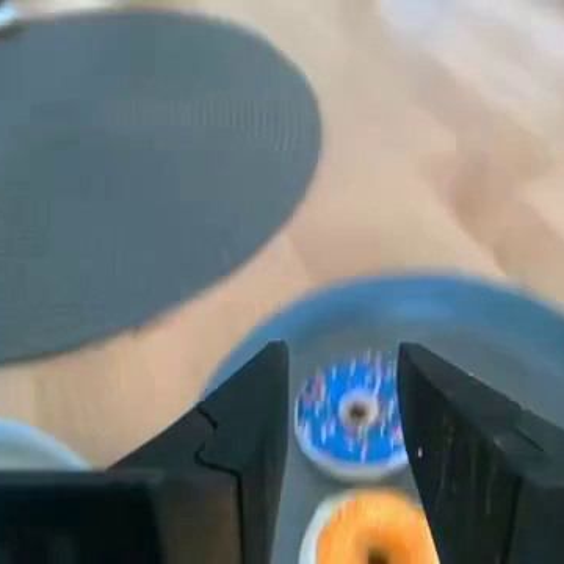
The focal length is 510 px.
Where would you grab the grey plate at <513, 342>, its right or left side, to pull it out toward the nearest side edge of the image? Right
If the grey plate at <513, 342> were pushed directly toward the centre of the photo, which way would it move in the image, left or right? Left
